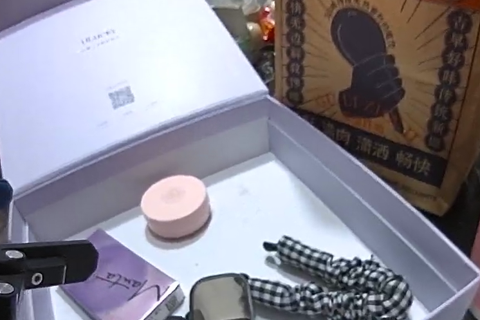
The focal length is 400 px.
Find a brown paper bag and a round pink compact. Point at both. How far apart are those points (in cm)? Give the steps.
Brown paper bag: at (387, 37), depth ≈ 22.6 cm
Round pink compact: at (174, 206), depth ≈ 27.4 cm
Offset in the image plane ≈ 17.7 cm
Depth offset = 27.4 - 22.6 = 4.8 cm
Distance = √(offset in the image plane² + depth offset²) = √(17.7² + 4.8²) = 18.3 cm
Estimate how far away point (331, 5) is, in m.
0.234
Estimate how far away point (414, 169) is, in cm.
27.0
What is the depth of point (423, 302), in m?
0.222
